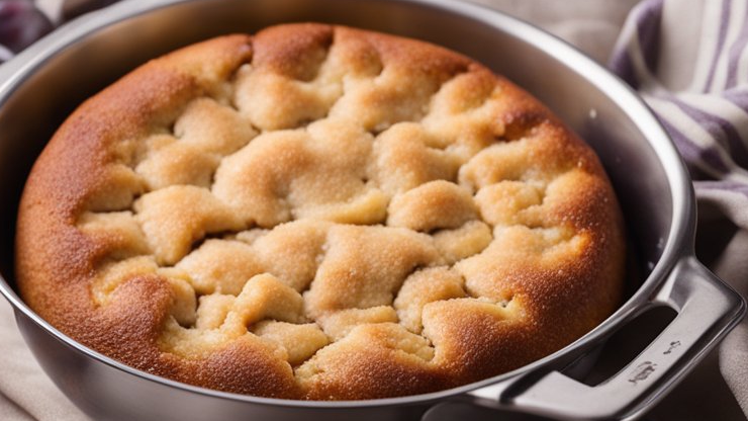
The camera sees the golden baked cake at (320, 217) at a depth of 64.0 centimetres.
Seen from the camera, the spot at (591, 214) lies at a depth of 63.8 centimetres.
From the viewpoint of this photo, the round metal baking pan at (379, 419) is 56.2 centimetres away.
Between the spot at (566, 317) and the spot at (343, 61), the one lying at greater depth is the spot at (343, 61).
